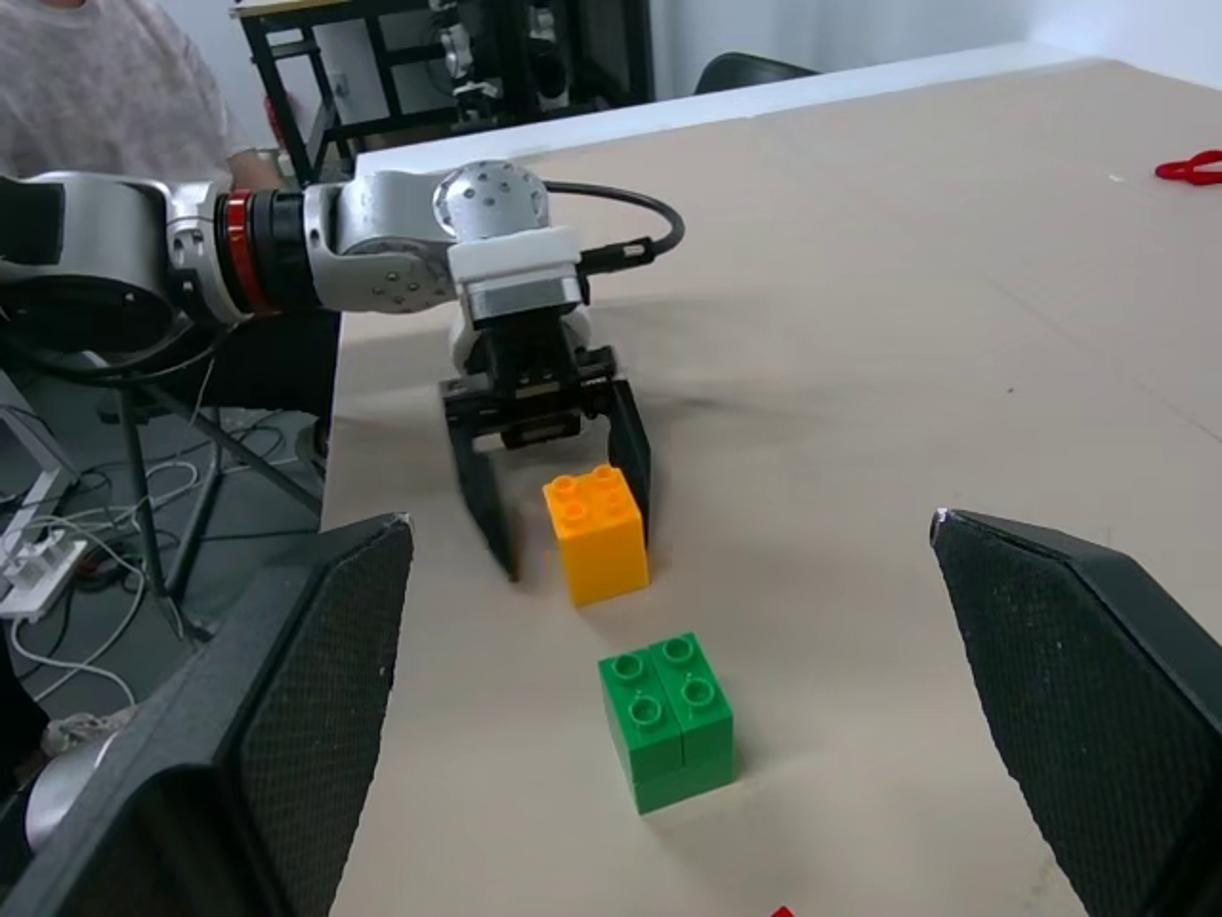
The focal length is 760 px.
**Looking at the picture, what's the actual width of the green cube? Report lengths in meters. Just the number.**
0.03

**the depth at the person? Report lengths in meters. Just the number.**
0.93

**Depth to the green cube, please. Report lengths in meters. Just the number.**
0.20

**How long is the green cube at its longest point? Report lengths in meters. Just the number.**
0.05

